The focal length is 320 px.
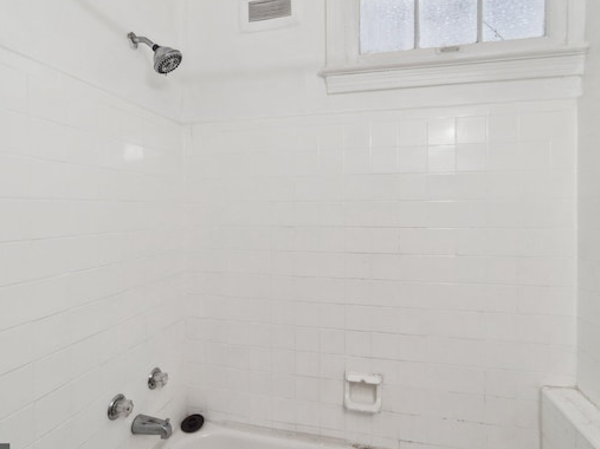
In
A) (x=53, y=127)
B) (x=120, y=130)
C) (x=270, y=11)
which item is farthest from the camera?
(x=270, y=11)

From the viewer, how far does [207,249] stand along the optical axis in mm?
1488

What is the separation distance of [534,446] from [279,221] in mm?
1303

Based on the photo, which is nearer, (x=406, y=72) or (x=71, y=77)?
(x=71, y=77)

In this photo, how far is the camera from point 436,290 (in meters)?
1.26

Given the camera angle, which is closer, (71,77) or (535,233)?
(71,77)

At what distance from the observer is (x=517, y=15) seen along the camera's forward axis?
1.20 m

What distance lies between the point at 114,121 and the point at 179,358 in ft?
3.42

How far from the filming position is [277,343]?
1.42 meters

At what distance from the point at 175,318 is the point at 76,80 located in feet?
3.23

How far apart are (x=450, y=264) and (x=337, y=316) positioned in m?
0.50

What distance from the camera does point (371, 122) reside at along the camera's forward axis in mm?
1299

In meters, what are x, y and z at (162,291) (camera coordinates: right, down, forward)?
(-0.57, 0.28, 1.36)

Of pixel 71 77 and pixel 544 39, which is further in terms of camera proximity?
pixel 544 39

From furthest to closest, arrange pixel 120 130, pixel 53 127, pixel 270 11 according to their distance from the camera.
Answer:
pixel 270 11, pixel 120 130, pixel 53 127

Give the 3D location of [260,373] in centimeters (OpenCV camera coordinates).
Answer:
(-17, 67, 145)

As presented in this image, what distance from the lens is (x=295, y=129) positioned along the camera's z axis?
1.37 metres

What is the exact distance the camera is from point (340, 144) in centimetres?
133

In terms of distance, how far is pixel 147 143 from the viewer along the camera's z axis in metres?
1.27

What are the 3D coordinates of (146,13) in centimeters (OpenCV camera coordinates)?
(-60, -83, 126)

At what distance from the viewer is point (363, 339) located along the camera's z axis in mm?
1333

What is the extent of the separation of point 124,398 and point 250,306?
0.55 m

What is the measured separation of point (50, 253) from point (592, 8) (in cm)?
190
